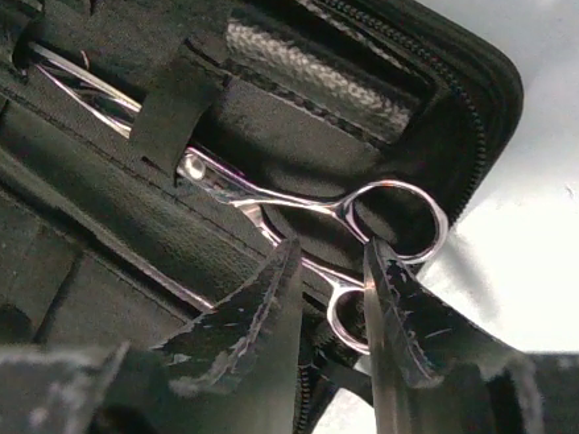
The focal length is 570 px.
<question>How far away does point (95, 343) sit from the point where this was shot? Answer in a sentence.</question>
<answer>It's about 19.9 cm away.</answer>
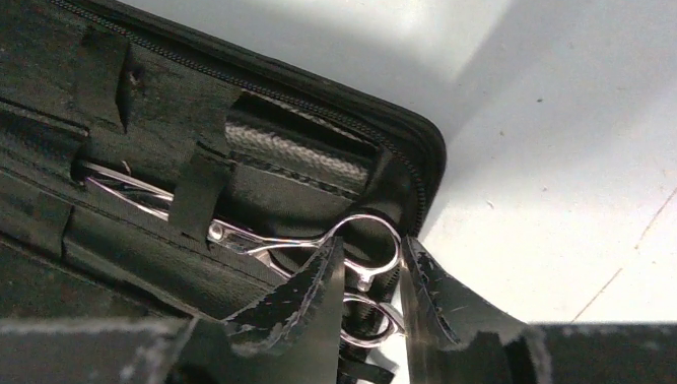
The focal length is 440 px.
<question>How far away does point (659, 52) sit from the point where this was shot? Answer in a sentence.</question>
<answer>It's about 12.1 cm away.</answer>
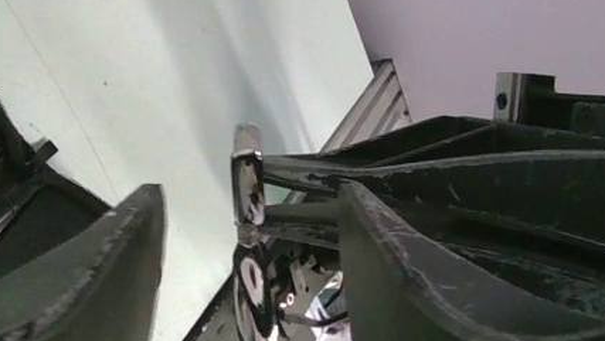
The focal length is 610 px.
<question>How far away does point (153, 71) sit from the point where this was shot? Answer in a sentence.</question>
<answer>It's about 42.8 cm away.</answer>
